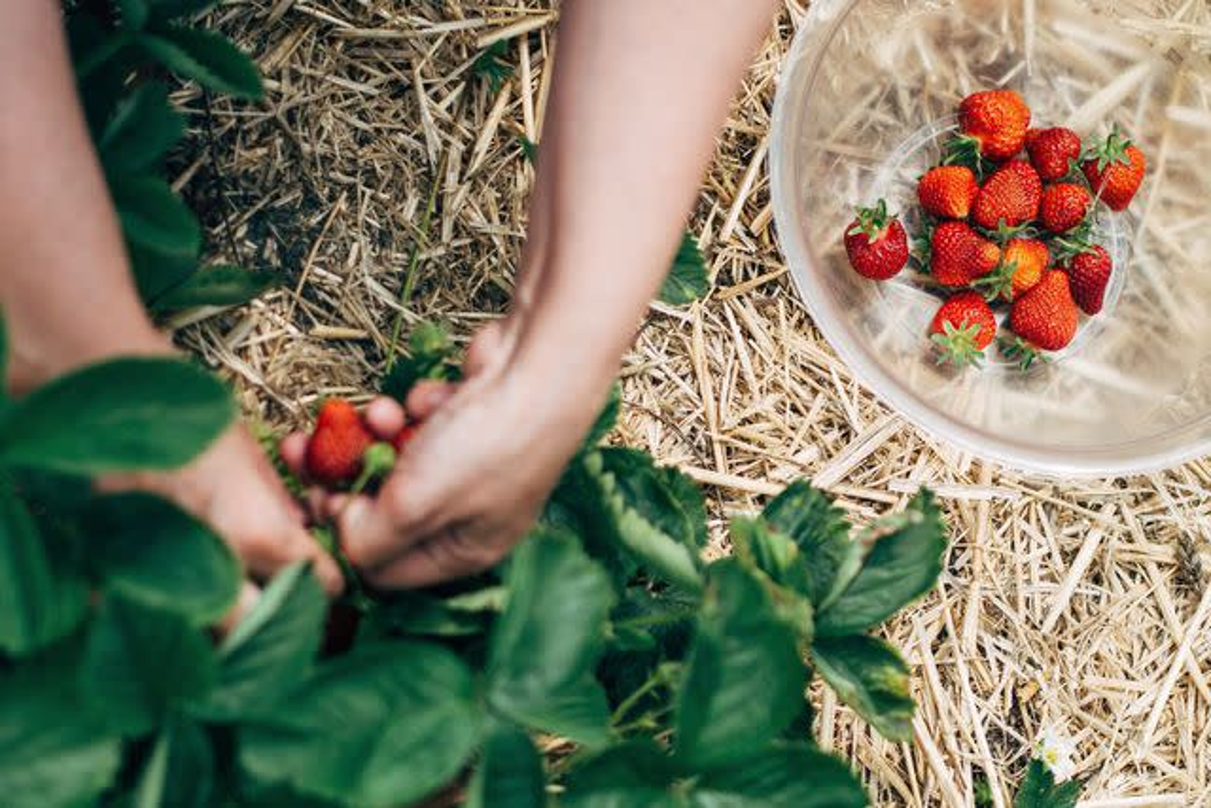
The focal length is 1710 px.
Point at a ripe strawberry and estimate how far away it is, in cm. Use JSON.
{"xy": [337, 443], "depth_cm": 62.7}
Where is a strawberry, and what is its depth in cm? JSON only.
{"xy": [1043, 316], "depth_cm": 82.6}
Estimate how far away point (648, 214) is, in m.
0.62
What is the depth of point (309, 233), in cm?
71.4
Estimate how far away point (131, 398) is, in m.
0.50
